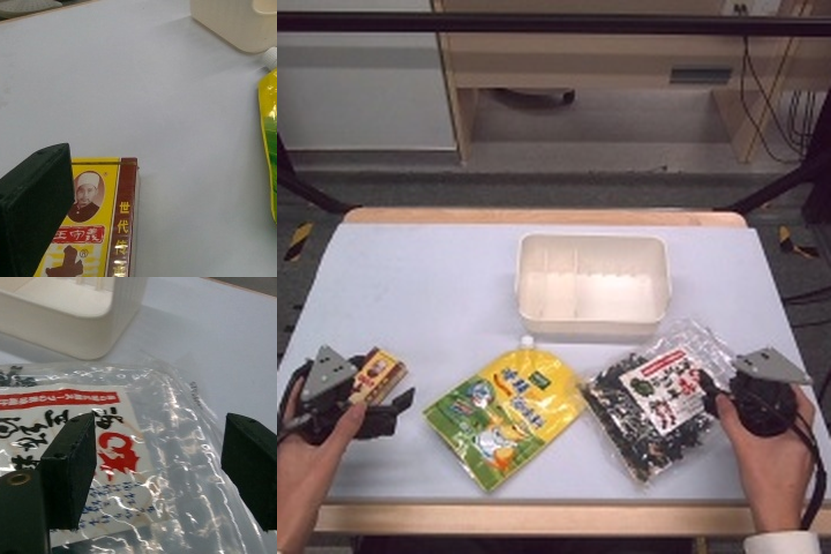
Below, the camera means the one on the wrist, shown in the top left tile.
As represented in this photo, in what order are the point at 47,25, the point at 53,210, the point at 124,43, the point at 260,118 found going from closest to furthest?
the point at 53,210
the point at 260,118
the point at 124,43
the point at 47,25

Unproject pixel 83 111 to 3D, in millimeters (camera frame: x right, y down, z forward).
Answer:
(-49, -24, 231)

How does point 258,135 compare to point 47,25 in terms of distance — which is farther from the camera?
point 47,25

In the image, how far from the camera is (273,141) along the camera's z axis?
0.167 meters

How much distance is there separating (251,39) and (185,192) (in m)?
0.186

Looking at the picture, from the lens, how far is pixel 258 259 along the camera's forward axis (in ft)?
0.450

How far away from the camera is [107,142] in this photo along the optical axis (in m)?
0.204

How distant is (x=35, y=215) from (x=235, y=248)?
0.120 metres

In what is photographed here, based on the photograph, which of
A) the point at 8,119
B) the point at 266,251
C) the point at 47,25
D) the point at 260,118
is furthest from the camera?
the point at 47,25

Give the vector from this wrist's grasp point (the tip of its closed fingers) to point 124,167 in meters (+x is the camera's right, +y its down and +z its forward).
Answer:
(-0.027, 0.011, 0.046)

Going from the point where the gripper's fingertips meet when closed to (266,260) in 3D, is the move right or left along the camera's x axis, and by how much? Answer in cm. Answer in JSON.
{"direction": "right", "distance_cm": 5.4}

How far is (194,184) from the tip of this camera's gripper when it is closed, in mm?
68

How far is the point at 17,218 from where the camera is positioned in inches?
2.50

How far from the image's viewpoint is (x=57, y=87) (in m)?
0.257

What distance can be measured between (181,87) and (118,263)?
173 mm

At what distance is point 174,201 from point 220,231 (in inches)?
1.35

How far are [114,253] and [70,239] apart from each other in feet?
0.080

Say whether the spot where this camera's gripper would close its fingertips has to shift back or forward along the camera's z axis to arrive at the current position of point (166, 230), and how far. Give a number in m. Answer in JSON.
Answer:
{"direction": "forward", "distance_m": 0.041}

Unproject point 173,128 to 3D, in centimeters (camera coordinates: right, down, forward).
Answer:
(3.0, -0.8, 20.9)

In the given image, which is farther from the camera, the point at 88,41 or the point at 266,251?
the point at 88,41

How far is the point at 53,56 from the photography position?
0.970ft

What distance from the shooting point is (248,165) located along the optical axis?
179 millimetres

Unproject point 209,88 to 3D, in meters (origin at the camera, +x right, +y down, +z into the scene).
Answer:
(0.069, -0.049, 0.240)

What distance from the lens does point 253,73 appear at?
0.250 m

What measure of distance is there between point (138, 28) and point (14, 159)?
0.228 meters

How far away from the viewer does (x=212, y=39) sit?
0.979ft

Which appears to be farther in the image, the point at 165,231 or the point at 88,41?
the point at 88,41
